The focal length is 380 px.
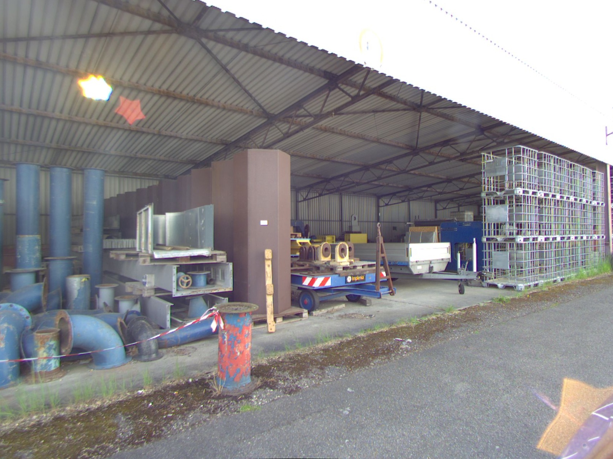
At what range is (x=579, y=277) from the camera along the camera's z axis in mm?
11427

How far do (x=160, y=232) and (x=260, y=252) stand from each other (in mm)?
2499

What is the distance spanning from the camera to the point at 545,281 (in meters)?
9.84

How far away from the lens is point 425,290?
916 cm

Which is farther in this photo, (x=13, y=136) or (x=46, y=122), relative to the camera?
(x=13, y=136)

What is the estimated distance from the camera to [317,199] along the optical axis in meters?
24.2

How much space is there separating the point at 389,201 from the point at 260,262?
22231 mm

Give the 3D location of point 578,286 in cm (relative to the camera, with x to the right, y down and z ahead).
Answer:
(696, 140, 992)

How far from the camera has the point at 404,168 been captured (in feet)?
67.4

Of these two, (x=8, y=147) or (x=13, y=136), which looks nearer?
(x=13, y=136)

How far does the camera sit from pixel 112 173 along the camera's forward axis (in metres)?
16.5

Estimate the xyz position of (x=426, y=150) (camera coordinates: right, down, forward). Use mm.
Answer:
(5352, -3378, 16997)

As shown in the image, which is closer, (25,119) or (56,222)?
(56,222)

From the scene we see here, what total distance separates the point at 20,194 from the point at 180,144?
841 centimetres

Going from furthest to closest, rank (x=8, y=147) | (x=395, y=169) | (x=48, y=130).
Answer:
(x=395, y=169)
(x=8, y=147)
(x=48, y=130)

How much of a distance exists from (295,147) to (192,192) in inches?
334

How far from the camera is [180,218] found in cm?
671

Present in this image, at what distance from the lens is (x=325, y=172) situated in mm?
20309

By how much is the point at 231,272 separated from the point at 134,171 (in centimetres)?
1374

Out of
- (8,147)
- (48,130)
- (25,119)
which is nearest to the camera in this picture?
(25,119)

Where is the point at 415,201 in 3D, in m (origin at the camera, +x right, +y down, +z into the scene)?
(8.71, -2.14, 30.76)

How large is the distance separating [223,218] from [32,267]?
2949mm

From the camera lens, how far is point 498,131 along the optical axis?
1525 cm
